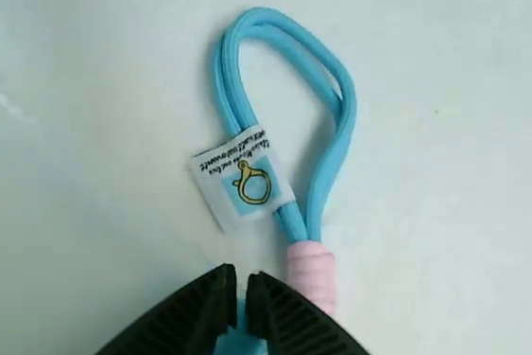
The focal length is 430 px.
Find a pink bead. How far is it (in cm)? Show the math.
Location: (311, 263)
Opposite edges: (287, 278), (334, 278)
Size in the image = 334 - 287 = 47 px
Actual size: about 1.6 cm
Distance = focal length * actual size / size in the image = 430 * 1.6 / 47 = 14.6 cm
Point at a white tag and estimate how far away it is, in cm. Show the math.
Location: (244, 186)
Opposite edges: (205, 198), (278, 161)
Size in the image = sqrt((278 - 205)^2 + (198 - 161)^2) = 82 px
Actual size: about 3.0 cm
Distance = focal length * actual size / size in the image = 430 * 3.0 / 82 = 15.7 cm
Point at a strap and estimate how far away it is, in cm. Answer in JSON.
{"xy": [266, 25], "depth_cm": 16.4}
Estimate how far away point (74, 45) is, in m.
0.151
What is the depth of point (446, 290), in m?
0.161
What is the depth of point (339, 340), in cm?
10.1
